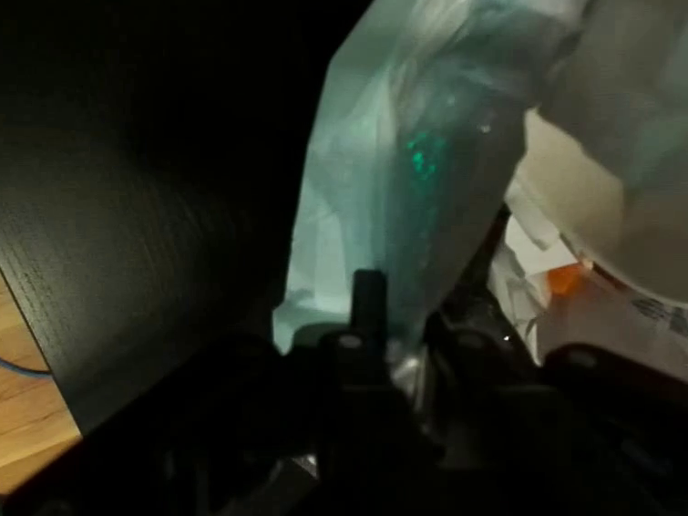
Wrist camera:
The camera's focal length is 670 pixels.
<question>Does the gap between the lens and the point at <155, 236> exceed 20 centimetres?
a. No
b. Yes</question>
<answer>b</answer>
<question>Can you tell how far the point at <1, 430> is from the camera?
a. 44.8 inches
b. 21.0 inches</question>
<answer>a</answer>
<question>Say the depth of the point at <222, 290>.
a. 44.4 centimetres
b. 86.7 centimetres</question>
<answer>a</answer>
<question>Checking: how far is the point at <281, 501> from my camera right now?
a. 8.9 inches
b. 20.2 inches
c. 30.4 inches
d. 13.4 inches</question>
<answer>b</answer>
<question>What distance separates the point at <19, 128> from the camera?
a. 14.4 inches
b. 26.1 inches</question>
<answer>a</answer>
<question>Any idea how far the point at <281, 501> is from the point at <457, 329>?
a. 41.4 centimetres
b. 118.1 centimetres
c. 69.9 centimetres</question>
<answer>a</answer>
